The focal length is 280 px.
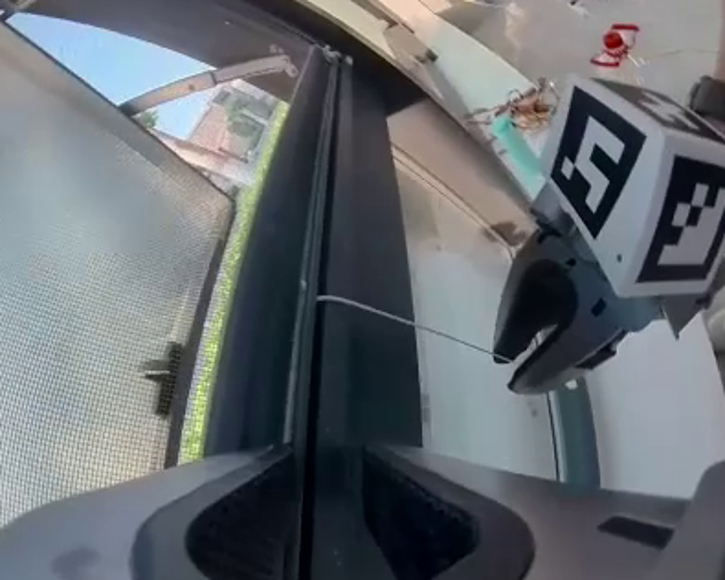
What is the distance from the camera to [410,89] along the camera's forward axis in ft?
1.375

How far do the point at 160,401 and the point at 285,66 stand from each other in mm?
550

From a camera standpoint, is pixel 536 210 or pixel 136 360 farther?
pixel 136 360

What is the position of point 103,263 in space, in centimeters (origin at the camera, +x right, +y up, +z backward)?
(-39.7, 4.9, -32.3)

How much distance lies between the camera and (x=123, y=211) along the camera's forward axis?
0.366 metres

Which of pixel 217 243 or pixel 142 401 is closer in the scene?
pixel 142 401

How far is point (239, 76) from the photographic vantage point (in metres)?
0.359

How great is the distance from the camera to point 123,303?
0.340 meters

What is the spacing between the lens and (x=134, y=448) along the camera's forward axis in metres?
0.285

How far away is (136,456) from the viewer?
0.283 m

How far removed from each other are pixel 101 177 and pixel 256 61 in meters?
0.319

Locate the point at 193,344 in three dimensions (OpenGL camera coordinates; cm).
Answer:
(-27.9, -8.8, -40.3)

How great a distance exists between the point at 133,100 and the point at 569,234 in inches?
24.99

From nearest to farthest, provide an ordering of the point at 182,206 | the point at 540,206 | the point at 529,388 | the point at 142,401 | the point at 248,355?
the point at 248,355 → the point at 540,206 → the point at 529,388 → the point at 142,401 → the point at 182,206

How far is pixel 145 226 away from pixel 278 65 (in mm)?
349

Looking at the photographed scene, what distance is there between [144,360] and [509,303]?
48.2 cm

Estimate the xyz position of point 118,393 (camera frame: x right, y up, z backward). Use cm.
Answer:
(-35.0, -14.8, -29.4)

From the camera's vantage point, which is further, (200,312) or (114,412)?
(200,312)

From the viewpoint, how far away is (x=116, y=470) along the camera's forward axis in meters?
0.251

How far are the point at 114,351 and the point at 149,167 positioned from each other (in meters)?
0.351

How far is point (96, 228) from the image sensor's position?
32.0 cm

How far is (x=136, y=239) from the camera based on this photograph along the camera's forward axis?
0.380m

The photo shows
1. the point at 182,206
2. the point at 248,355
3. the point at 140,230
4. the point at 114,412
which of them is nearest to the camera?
the point at 248,355
